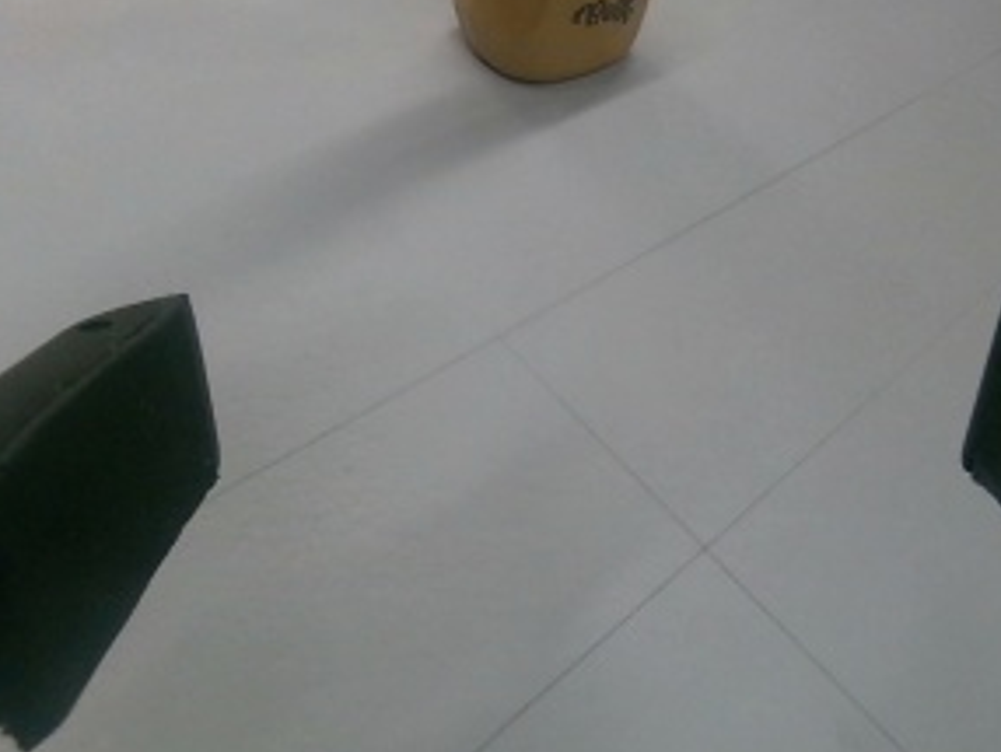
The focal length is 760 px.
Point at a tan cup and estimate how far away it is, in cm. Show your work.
Pixel: (551, 22)
Opposite edges: (463, 26), (638, 26)
Apparent size = 638 - 463 = 175 px
Physical size ≈ 7.6 cm
Distance = focal length · physical size / apparent size = 760 · 7.6 / 175 = 33.0 cm
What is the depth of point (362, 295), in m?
0.250
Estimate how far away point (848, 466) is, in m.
0.239
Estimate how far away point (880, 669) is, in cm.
20.2
